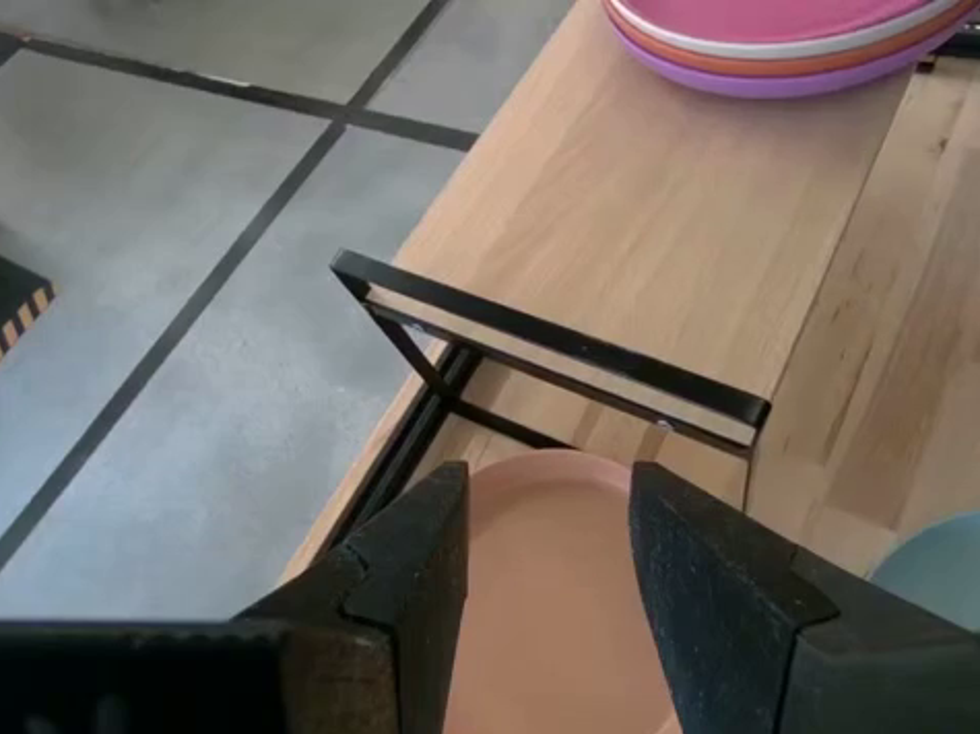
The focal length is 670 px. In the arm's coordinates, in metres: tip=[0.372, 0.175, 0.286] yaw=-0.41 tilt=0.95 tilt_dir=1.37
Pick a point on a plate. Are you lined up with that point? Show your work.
Plate: pixel (543, 588)
Going straight down, the gripper lands at: (672, 706)
Error right in the picture ≈ -0.065 m
Error up in the picture ≈ 0.065 m
Picture right, in the arm's axes = (cos(yaw), sin(yaw)) = (cos(-0.41), sin(-0.41)) = (0.917, -0.399)
Picture up, in the arm's axes = (-sin(yaw), cos(yaw)) = (0.399, 0.917)
Move = error right · picture right + error up · picture up = -0.065 · (0.917, -0.399) + 0.065 · (0.399, 0.917) = (-0.034, 0.086) m
Target = tip + move = (0.372, 0.175) + (-0.034, 0.086) = (0.338, 0.261) m
Distance to move = √((-0.034)² + 0.086²) = 0.092 m
Lined up (within 0.02 m)? 0.092 ≥ 0.02, so no
